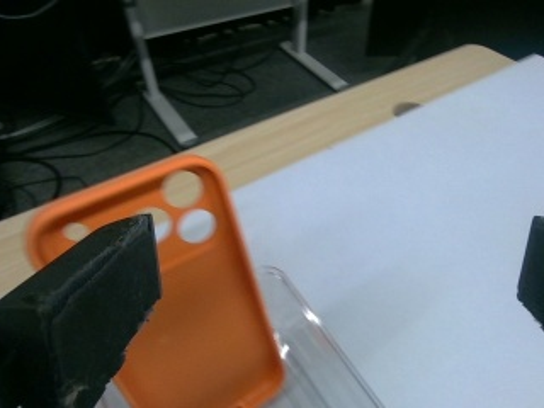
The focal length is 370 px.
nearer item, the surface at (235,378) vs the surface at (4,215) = The surface at (235,378)
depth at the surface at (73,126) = 1.517 m
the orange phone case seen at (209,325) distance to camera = 0.193 m
